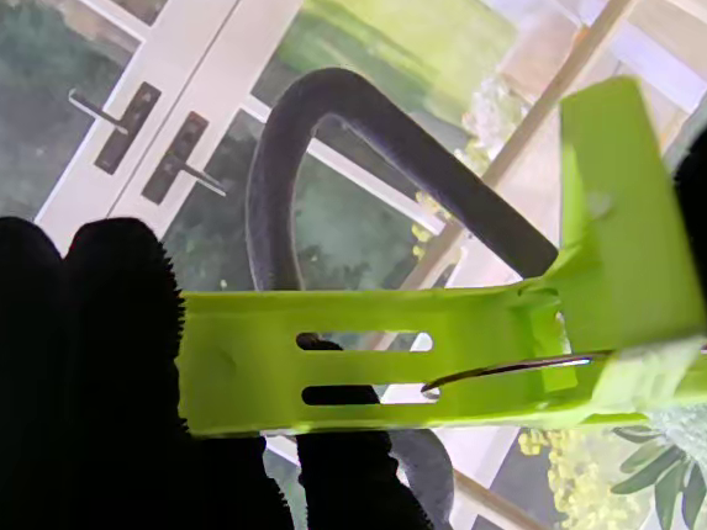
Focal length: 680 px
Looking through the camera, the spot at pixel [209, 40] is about 51.7 centimeters away.
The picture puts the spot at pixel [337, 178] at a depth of 53.9 centimeters.
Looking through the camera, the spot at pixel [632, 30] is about 56.4 centimeters away.
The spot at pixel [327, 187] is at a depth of 53.7 centimeters.
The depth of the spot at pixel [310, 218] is 53.1 centimeters.
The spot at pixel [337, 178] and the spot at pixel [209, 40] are 14.2 centimeters apart.
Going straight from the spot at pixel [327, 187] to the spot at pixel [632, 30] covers 27.1 centimeters.
